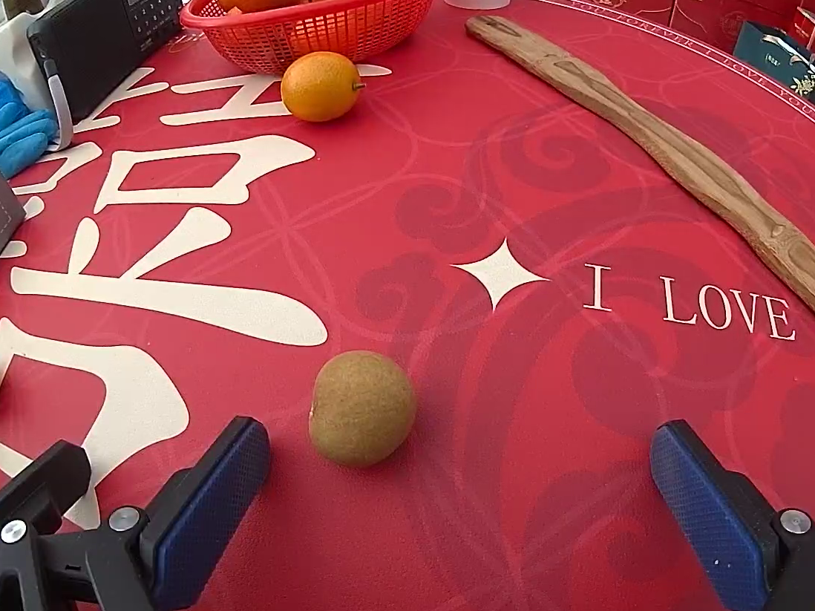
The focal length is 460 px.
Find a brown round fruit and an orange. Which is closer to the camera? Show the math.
Brown round fruit: pixel (364, 401), depth ≈ 9.6 cm
Orange: pixel (319, 86), depth ≈ 17.6 cm
Compare the depths: 9.6 < 17.6
Closer to the camera: brown round fruit
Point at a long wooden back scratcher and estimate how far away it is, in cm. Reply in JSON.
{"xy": [748, 217], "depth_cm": 15.4}
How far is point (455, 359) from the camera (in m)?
0.128
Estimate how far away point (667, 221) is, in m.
0.162
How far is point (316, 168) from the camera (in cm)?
17.8
